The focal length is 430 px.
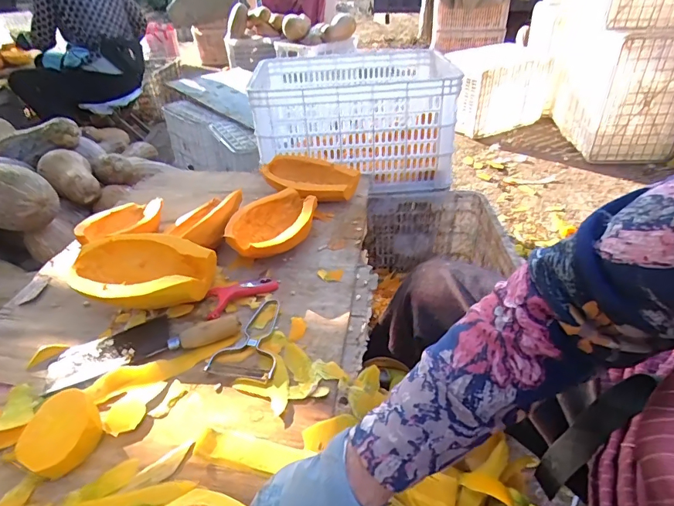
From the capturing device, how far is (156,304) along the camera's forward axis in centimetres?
66.5

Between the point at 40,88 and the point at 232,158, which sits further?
the point at 40,88

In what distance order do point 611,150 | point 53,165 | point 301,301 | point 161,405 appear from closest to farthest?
point 161,405 < point 301,301 < point 53,165 < point 611,150

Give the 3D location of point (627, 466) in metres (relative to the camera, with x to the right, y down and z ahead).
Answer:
(0.234, 0.172, 0.351)

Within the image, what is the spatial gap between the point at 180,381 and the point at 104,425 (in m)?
0.10

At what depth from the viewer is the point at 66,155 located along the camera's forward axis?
1.27 metres

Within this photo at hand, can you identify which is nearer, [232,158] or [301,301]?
[301,301]

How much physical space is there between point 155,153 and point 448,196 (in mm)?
1309

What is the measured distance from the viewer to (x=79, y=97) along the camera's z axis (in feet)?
6.66

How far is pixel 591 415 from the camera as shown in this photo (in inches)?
16.67

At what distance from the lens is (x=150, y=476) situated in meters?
0.47

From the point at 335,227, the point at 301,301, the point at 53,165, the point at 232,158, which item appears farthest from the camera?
the point at 232,158

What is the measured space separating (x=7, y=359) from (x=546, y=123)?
234.9 centimetres

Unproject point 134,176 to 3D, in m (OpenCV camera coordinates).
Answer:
(-0.608, -0.231, 1.308)

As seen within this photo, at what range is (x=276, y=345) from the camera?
0.62m

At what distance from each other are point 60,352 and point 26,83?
182.7 centimetres

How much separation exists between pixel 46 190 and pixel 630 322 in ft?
3.88

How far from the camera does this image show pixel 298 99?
3.309 ft

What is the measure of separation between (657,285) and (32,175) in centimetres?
120.4

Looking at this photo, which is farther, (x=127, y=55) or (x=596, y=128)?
(x=127, y=55)

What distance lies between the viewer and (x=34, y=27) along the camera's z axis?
192.4cm

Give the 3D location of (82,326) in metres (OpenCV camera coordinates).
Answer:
(-0.394, 0.114, 0.673)

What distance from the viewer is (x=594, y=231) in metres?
0.29
